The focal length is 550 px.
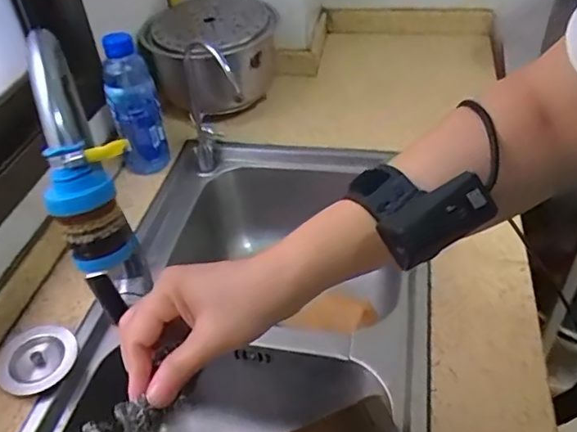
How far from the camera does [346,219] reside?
1.175ft

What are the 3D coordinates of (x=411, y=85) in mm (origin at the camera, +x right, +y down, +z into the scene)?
(235, -251, 1057)

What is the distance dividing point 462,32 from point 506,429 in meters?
0.828

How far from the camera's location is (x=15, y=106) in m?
0.699

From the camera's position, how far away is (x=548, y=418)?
0.525 meters

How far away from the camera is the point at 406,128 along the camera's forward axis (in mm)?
1045

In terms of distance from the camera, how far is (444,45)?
1.083 meters

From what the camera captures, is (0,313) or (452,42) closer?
(0,313)

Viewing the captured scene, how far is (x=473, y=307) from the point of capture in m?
0.628

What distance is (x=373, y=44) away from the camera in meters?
1.108

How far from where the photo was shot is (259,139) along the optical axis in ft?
3.143

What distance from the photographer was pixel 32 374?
1.915ft

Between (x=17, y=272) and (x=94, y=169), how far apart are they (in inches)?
15.07

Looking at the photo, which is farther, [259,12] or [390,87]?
[390,87]

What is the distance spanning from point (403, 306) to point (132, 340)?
1.254 ft

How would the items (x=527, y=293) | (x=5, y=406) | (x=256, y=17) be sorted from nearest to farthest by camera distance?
1. (x=5, y=406)
2. (x=527, y=293)
3. (x=256, y=17)

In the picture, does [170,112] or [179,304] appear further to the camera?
[170,112]

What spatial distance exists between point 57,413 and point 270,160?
1.600ft

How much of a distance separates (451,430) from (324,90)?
2.262 ft

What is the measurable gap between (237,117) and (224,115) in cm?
2.3

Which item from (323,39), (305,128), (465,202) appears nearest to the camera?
(465,202)

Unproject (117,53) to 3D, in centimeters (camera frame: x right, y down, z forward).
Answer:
(-23.5, -22.3, 74.0)

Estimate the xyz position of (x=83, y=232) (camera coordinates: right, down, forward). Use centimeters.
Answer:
(-13.1, 1.1, 34.4)
